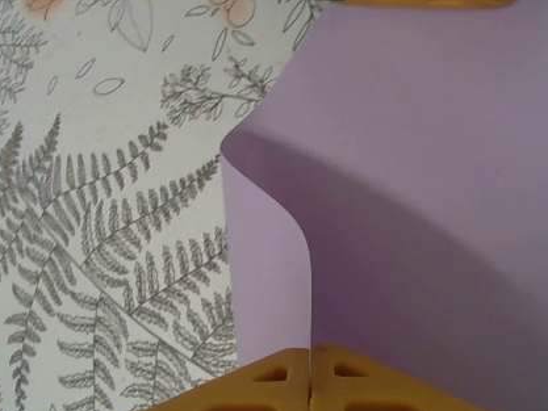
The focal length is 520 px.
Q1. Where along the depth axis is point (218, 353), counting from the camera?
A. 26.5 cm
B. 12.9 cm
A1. B

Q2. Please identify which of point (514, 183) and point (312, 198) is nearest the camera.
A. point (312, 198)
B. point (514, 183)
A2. B

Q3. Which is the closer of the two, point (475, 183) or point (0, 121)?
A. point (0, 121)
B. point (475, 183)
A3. B

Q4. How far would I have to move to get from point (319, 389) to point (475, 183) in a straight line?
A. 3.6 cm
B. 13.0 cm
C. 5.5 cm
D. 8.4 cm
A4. C

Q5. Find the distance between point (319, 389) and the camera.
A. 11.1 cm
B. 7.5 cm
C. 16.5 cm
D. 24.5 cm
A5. B

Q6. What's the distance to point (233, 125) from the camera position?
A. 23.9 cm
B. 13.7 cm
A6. B

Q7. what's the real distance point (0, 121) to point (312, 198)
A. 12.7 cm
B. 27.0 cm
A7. A

